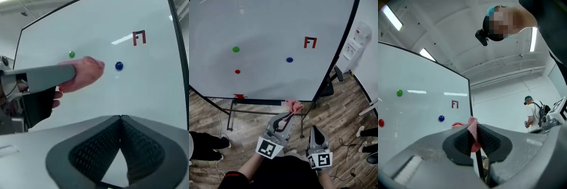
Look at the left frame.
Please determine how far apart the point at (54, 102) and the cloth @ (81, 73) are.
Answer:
~2.7 inches
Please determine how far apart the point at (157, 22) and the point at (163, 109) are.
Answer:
~11.8 inches
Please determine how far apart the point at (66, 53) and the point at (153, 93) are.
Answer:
~17.3 inches
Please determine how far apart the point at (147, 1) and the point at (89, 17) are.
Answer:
~11.2 inches
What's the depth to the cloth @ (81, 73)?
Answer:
The camera is 7.5 inches from the cloth @ (81, 73).
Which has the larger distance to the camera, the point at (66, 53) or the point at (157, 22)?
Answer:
the point at (66, 53)
